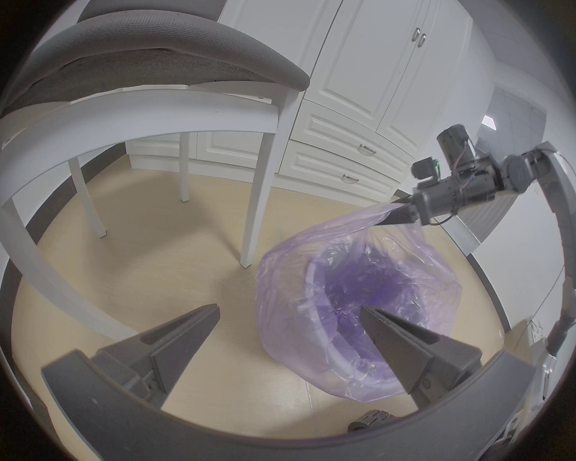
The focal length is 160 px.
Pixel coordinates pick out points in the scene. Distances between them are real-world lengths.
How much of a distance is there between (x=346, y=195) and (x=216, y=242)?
784mm

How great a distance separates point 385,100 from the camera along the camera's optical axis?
518 millimetres

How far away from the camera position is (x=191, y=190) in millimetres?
596

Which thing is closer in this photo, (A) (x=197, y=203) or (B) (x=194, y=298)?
(B) (x=194, y=298)

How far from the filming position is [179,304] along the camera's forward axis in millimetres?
294

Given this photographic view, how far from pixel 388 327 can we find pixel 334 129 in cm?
76.8

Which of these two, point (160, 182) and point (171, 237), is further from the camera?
point (160, 182)

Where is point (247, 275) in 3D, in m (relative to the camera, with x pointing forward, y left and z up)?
(0.413, 0.112, -0.121)

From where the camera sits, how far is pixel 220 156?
0.64 metres

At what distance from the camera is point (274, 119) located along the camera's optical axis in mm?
181

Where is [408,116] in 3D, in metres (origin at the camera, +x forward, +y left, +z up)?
(0.566, -0.637, 0.604)

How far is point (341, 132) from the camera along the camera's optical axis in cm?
62.2

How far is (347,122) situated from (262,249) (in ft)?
2.18

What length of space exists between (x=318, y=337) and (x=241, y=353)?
0.24 m

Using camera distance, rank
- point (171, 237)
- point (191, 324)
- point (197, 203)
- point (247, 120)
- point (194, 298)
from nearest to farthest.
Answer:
1. point (191, 324)
2. point (247, 120)
3. point (194, 298)
4. point (171, 237)
5. point (197, 203)

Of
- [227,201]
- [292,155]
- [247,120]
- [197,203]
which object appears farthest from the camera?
[292,155]

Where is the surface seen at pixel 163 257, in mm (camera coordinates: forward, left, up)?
(357, 347, -72)

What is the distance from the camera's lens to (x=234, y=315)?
32.5 centimetres

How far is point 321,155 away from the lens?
704 mm

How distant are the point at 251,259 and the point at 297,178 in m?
0.54

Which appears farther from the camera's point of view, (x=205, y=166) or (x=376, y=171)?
(x=376, y=171)

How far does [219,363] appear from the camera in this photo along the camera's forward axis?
0.24 m

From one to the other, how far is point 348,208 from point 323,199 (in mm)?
172
